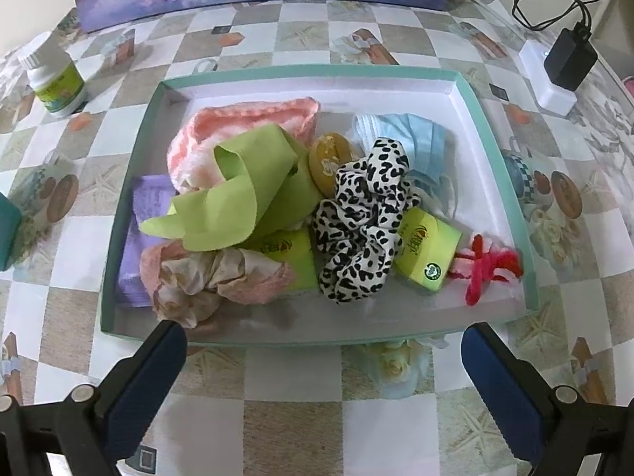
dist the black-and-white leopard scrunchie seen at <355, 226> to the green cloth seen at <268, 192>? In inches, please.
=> Looks like 2.3 inches.
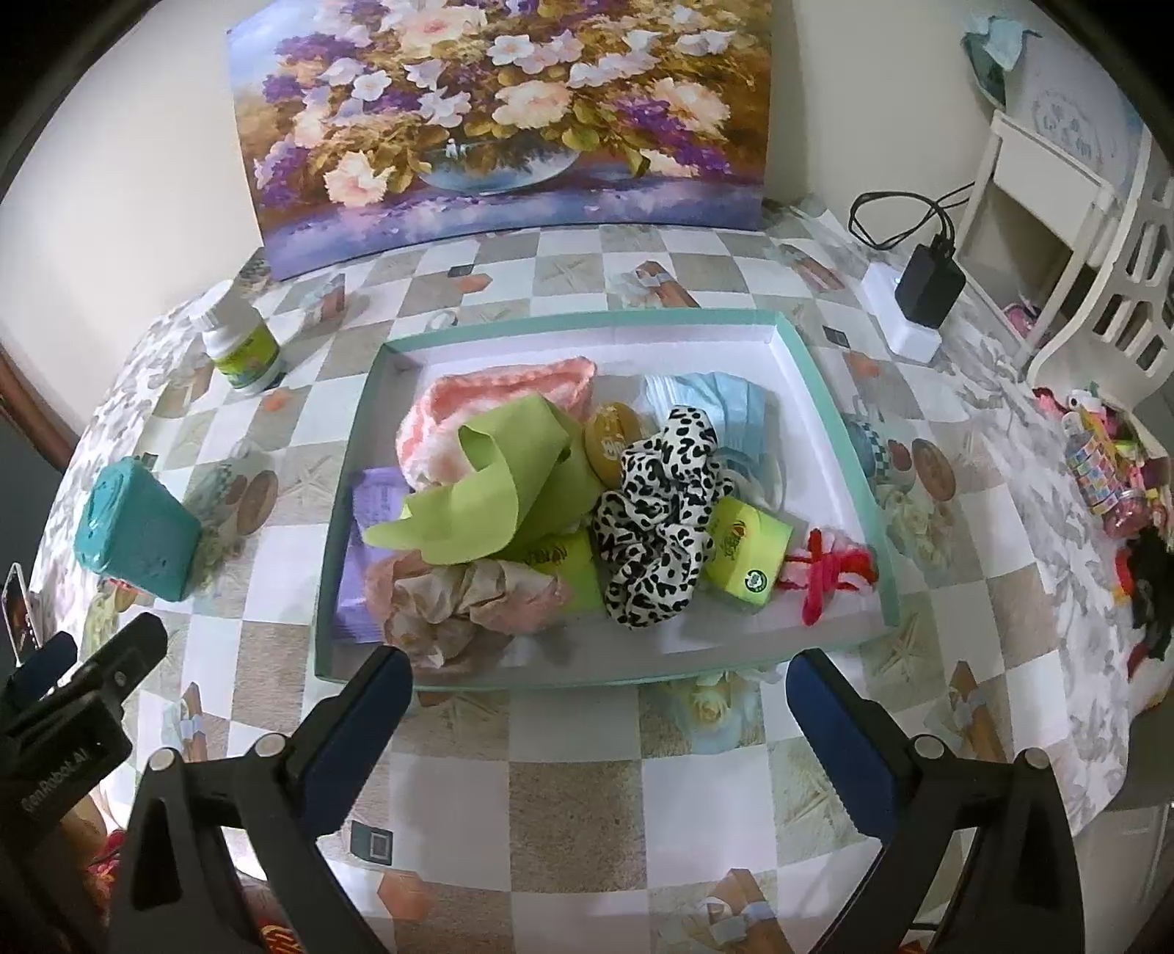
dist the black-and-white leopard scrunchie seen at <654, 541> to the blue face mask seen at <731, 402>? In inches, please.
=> Looks like 4.1 inches.
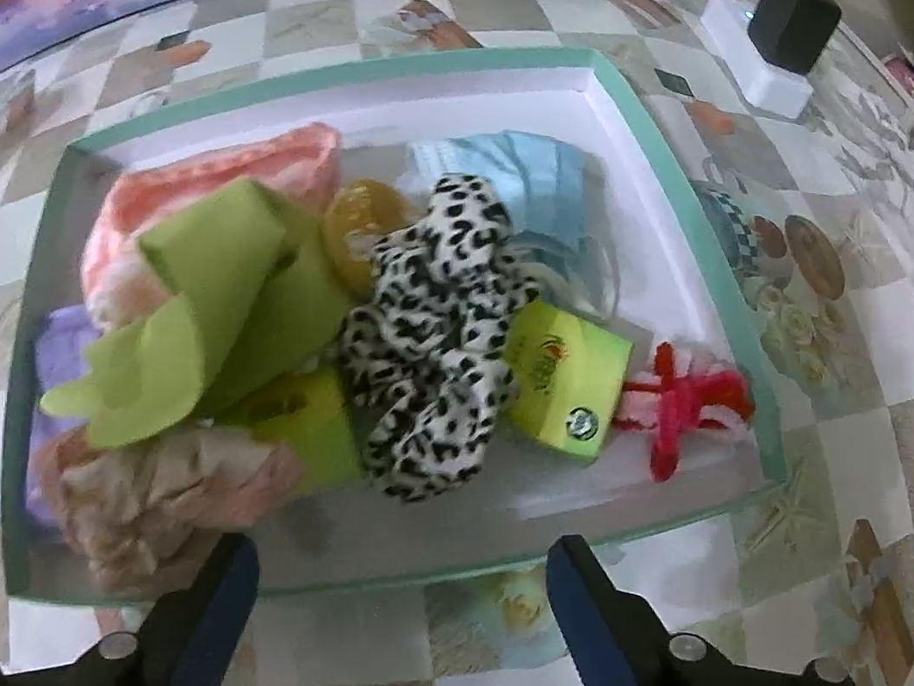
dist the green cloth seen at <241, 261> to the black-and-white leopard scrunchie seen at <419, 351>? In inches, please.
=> Looks like 2.2 inches.
